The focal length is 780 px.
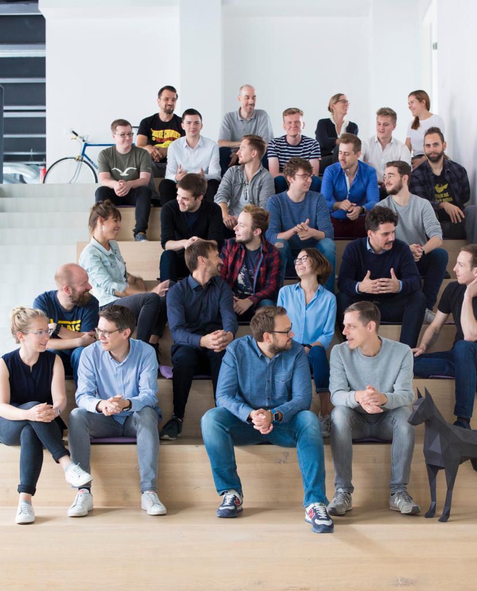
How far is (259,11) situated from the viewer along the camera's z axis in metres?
7.95

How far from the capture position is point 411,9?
762cm

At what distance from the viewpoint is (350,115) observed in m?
7.85

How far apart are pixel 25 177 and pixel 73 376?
13220mm

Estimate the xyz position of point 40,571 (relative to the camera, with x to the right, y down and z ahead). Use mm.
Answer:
(-692, 965, 2731)

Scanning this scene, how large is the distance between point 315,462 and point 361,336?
1.93 feet

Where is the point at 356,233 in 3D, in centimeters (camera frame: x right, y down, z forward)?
(74, -39, 489)

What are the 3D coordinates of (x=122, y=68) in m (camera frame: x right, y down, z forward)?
(-1.21, -2.37, 8.17)

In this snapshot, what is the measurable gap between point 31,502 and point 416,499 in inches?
59.2

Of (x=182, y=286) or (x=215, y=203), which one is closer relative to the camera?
(x=182, y=286)

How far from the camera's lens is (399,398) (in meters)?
3.08

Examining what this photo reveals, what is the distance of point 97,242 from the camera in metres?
3.95

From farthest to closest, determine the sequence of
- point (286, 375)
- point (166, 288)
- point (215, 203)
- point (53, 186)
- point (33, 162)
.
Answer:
1. point (33, 162)
2. point (53, 186)
3. point (215, 203)
4. point (166, 288)
5. point (286, 375)

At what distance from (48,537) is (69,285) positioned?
1212 millimetres

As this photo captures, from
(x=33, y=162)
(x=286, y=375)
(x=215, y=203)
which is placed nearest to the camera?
(x=286, y=375)

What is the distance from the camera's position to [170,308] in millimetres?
3651

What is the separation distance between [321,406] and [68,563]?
4.23ft

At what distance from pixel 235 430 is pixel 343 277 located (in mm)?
1219

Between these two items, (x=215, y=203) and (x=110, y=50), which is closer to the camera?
(x=215, y=203)

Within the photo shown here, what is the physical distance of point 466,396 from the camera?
332 centimetres

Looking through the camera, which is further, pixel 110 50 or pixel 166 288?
pixel 110 50

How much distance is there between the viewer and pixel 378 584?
2.66 m

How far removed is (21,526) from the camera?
9.20 feet
